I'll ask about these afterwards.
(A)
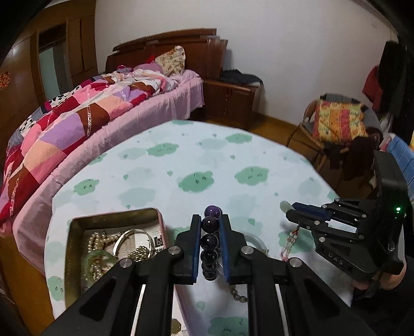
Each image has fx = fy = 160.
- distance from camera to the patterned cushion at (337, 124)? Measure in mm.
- That's 746 mm.
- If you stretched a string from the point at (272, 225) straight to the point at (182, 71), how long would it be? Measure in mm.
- Around 1654 mm, point to point.
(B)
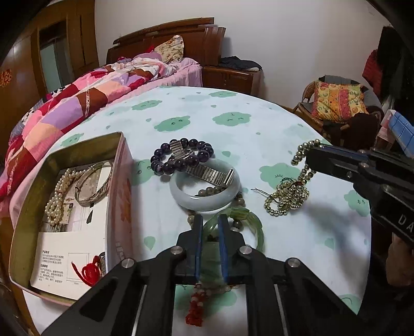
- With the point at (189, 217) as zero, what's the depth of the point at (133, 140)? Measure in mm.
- That's about 90 mm.
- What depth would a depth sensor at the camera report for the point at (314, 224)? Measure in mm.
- Estimated at 136 mm.
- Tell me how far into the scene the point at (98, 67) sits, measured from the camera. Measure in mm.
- 2105 mm from the camera.
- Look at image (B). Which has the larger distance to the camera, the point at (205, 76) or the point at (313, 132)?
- The point at (205, 76) is the more distant one.
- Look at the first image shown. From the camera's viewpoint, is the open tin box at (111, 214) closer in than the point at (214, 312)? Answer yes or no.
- no
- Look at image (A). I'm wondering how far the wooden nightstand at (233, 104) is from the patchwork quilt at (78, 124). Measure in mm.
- Around 1328 mm, point to point.
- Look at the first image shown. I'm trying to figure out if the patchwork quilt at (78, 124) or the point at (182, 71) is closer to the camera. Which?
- That would be the patchwork quilt at (78, 124).
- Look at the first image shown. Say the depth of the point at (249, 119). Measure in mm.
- About 1486 mm from the camera.
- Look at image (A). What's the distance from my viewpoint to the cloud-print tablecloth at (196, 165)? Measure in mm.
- Around 316 mm.
